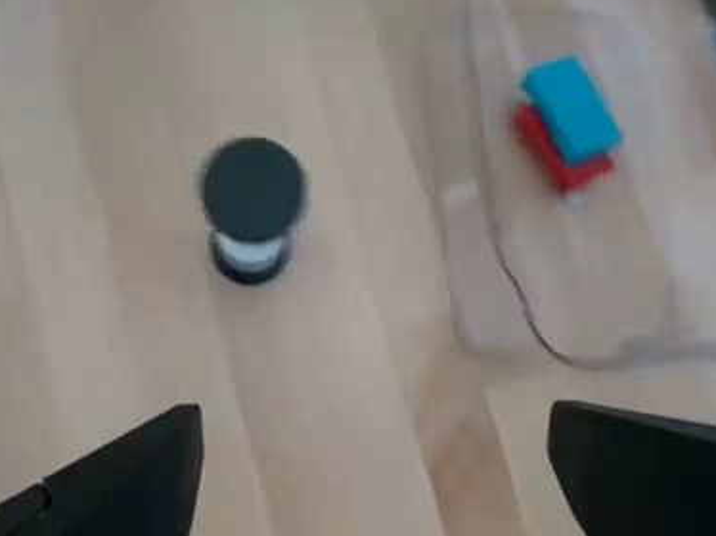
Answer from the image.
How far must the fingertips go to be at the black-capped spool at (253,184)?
7.1 in
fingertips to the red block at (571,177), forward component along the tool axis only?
11.3 in
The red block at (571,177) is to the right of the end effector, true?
yes
